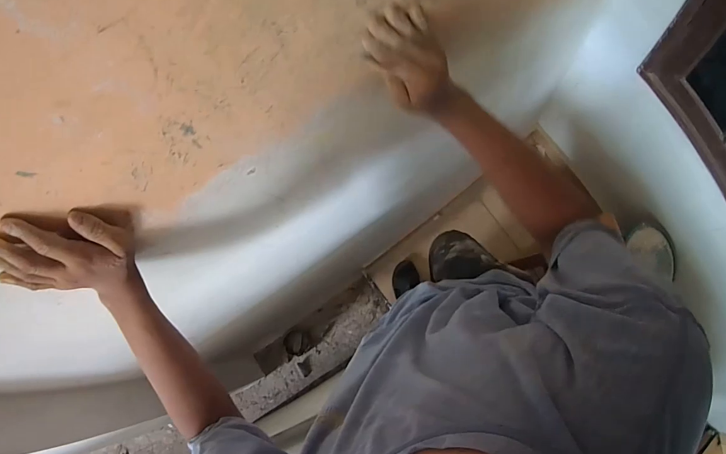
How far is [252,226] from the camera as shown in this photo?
54.2 cm

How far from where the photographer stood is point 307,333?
5.814 ft

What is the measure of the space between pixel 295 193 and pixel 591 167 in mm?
1523

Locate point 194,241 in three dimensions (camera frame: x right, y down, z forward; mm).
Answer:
(-209, 20, 449)

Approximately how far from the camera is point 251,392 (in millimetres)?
1763

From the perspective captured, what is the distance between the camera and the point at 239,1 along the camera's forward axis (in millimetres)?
215

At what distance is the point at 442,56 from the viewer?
0.385 meters

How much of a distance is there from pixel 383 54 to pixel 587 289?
0.913 feet

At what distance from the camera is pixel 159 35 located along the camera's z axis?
195 mm

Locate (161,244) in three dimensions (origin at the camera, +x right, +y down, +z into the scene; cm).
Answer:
(-22.8, 2.2, 39.6)

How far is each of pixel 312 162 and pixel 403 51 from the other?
0.610 ft

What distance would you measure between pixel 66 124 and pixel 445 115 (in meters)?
0.375

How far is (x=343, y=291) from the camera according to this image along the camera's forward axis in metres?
1.707

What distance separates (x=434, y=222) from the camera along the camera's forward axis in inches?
62.86

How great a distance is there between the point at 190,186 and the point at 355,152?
0.244 metres

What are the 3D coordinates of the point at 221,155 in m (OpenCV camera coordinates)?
(-0.135, -0.069, 0.350)

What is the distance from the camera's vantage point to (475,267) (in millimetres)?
727
